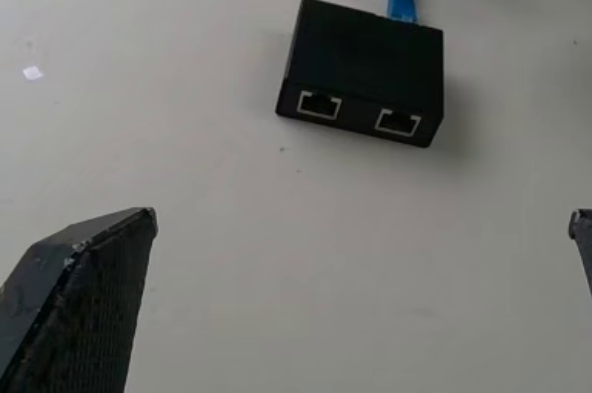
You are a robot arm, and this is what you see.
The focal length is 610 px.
What would you say the width of the small black box at (362, 72) is in inches? No need to be exact. Write numbers in words.
=> Two inches.
Find the depth of the small black box at (362, 72). Answer in inches. No need to be exact. Write numbers in words.
=> Eight inches.
